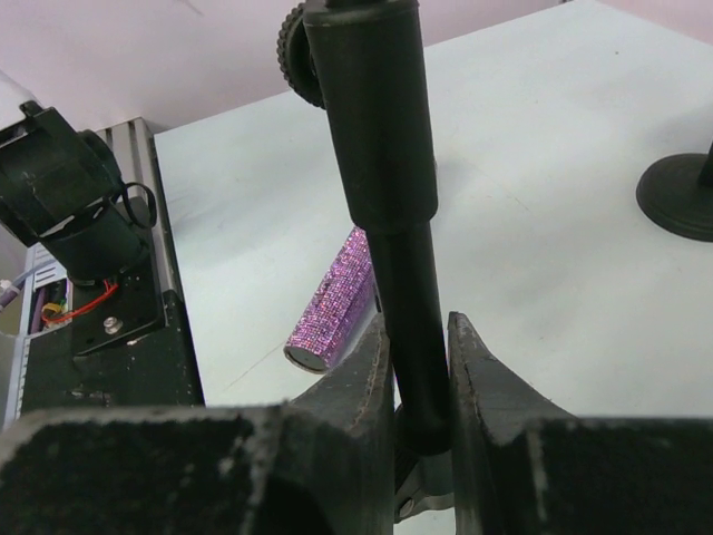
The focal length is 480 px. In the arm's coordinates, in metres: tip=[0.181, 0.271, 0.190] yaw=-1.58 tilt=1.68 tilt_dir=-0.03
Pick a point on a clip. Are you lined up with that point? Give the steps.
Clip: pixel (380, 134)
Where the gripper would land, going straight down: (462, 519)
Error right in the picture: about 0.002 m
Error up in the picture: about -0.020 m (measured in the arm's xy plane; from this camera angle, the point appears above the landing spot)
Picture right, in the arm's axes = (cos(yaw), sin(yaw)) = (cos(-1.58), sin(-1.58)) = (-0.009, -1.000)
Picture up, in the arm's axes = (-sin(yaw), cos(yaw)) = (1.000, -0.009)
Move = error right * picture right + error up * picture up = 0.002 * (-0.009, -1.000) + (-0.020) * (1.000, -0.009) = (-0.020, -0.002) m
Goal = tip + move = (0.181, 0.271) + (-0.020, -0.002) = (0.161, 0.269) m
Length of the move = sqrt((-0.020)^2 + (-0.002)^2) = 0.02010 m
Lined up (within 0.02 m)? 0.02010 >= 0.02, so no
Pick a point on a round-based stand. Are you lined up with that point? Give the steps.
Round-based stand: pixel (707, 192)
Where the gripper would land, going straight down: (462, 519)
Error right in the picture: about 0.231 m
Error up in the picture: about 0.248 m
Picture right, in the arm's axes = (cos(yaw), sin(yaw)) = (cos(-1.58), sin(-1.58)) = (-0.009, -1.000)
Picture up, in the arm's axes = (-sin(yaw), cos(yaw)) = (1.000, -0.009)
Move = error right * picture right + error up * picture up = 0.231 * (-0.009, -1.000) + 0.248 * (1.000, -0.009) = (0.246, -0.233) m
Goal = tip + move = (0.181, 0.271) + (0.246, -0.233) = (0.427, 0.038) m
Length of the move = sqrt(0.246^2 + (-0.233)^2) = 0.339 m
Lined up (within 0.02 m)? 0.339 >= 0.02, so no
